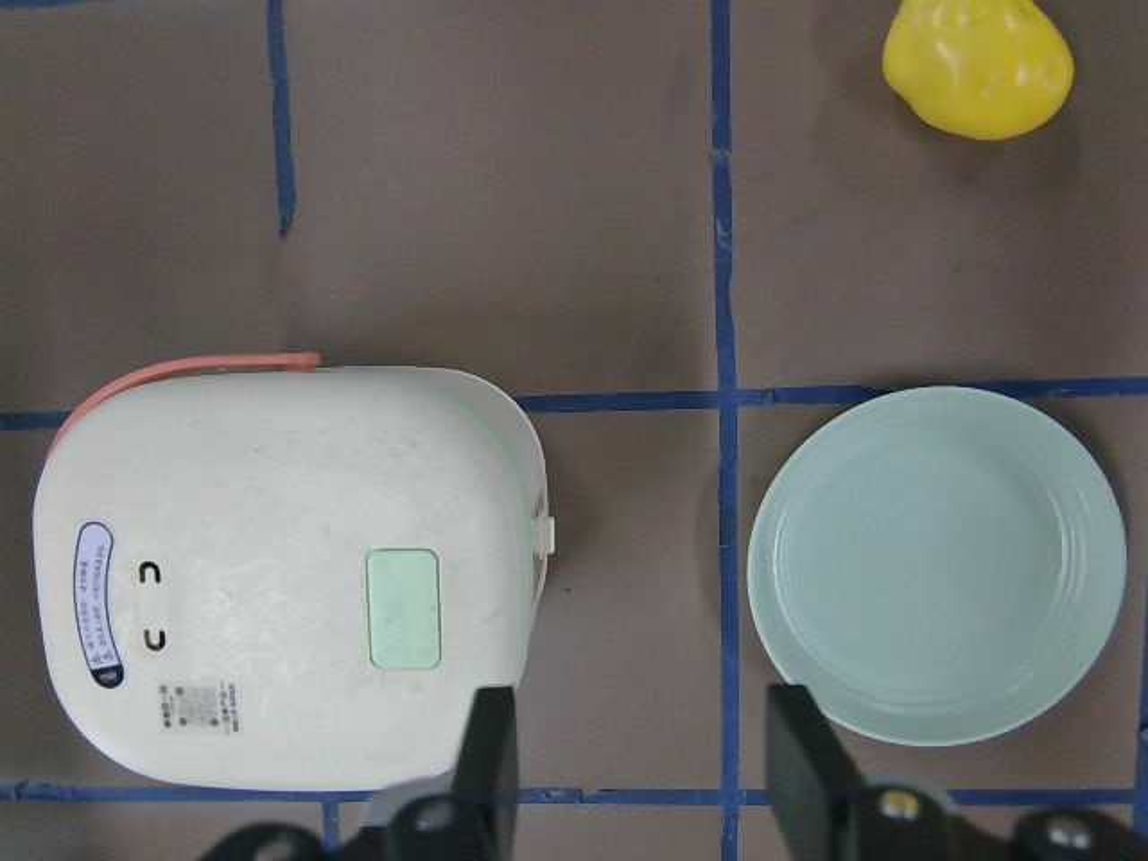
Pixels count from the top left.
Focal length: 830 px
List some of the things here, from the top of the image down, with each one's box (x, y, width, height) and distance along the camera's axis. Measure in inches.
yellow pear: [883, 0, 191, 140]; 15.4 in
white rice cooker: [34, 353, 520, 438]; 11.6 in
light green plate: [748, 387, 378, 359]; 18.0 in

